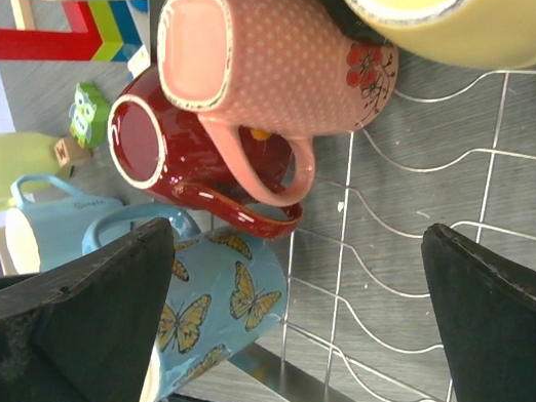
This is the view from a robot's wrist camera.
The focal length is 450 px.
Is the light blue mug near (46, 225) beyond where the jaws end up after a 10 cm advance along their pointing direction?
yes
What is the lateral distance, with direction, from the gripper tips to the butterfly mug near (222, 312)?
4.8 cm to the left
Along the approach vector, what's the offset from the TCP to the red mug near (170, 163)?
8.3 cm
Determine whether the red mug near (170, 163) is positioned to the right of the gripper in the frame.
no
left or right of the gripper, the light blue mug near (46, 225)?
left
How far ahead of the fingertips, along the gripper's axis, is the butterfly mug near (222, 312)?
2.8 cm
